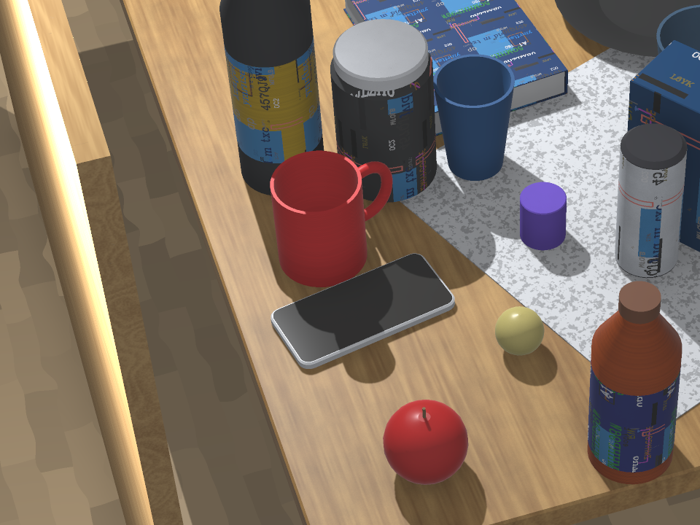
**Question:** Does the camera see the cup at (474, 113) from a shorter distance than the spot at (123, 56)?
**Answer:** Yes

**Question:** Does the camera see the spot at (458, 104) from a shorter distance than the bottle at (634, 389)?
**Answer:** No

**Question:** What is the depth value of the jar at (386, 104)? Report lengths in cm. Leave out the unit.
**Answer:** 169

**Question:** For my depth test, please say which of the spot at (310, 131) and the spot at (52, 440) is the farther object.
**Answer:** spot at (52, 440)

**Question:** Looking at this photo, what's the depth of the spot at (403, 319)? Report lengths in cm. Leave out the unit.
**Answer:** 168

**Question:** Estimate how far from the lens the phone at (362, 310) is. Report lengths in cm. Leave out the unit.
**Answer:** 169

